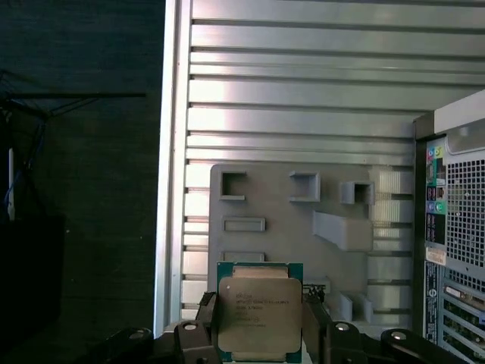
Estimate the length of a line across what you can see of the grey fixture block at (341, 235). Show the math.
Actual span: about 2.9 cm
Edge pixels: (339, 248), (344, 218)
Span in the image = sqrt((344 - 339)^2 + (248 - 218)^2) = 30 px
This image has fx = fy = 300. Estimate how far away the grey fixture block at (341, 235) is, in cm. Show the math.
Depth = focal length * actual span / span in the image = 300 * 2.9 / 30 = 29.0 cm
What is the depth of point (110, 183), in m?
1.256
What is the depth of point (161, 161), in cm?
41.8
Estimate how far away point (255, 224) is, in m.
0.399
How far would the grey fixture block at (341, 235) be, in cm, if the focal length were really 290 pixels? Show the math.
Depth = focal length * actual span / span in the image = 290 * 2.9 / 30 = 28.0 cm
